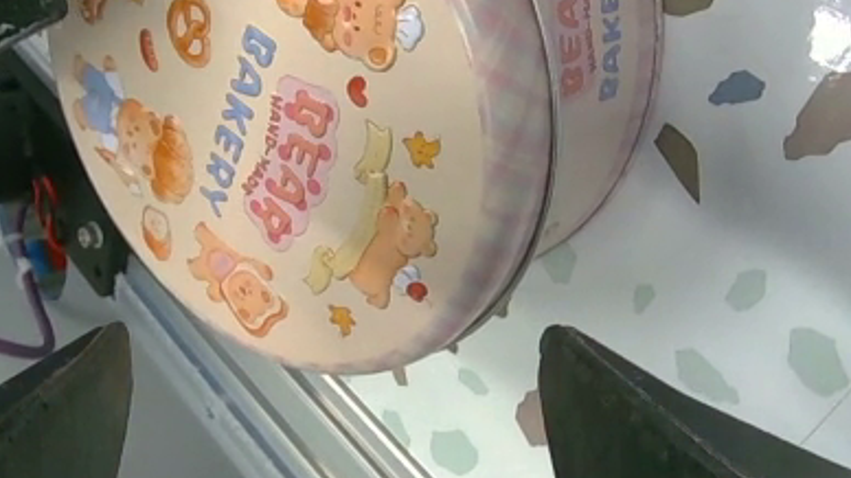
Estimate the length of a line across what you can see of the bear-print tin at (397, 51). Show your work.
True size ≈ 14.0 cm
Opposite edges: (56, 60), (657, 45)
Apparent size = √((657 − 56)² + (60 − 45)²) = 601 px
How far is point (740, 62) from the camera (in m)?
0.177
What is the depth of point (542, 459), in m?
0.249
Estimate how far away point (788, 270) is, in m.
0.182
